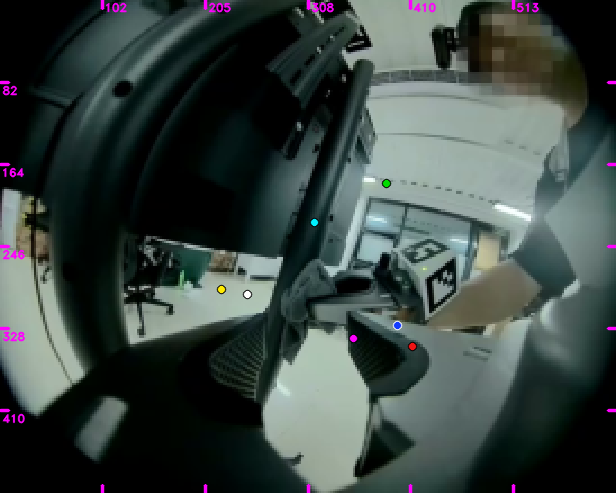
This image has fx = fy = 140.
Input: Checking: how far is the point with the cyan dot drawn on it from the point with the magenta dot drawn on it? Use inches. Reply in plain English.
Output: The Euclidean distance from the point with the cyan dot drawn on it to the point with the magenta dot drawn on it measures 5.4 inches.
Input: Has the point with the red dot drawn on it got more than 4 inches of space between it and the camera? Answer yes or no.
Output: No.
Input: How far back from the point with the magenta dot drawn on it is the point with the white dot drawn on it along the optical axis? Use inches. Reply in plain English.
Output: The front-to-back separation from the point with the magenta dot drawn on it back to the point with the white dot drawn on it is 77.0 inches.
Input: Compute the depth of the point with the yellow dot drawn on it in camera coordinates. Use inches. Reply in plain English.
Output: The distance between the lens and the point with the yellow dot drawn on it is 73.0 inches.
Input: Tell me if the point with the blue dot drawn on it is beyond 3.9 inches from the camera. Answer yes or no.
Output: No.
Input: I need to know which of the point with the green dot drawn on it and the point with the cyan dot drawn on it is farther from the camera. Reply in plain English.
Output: Comparing how far the point with the green dot drawn on it and the point with the cyan dot drawn on it are from the camera, the farther is the point with the green dot drawn on it.
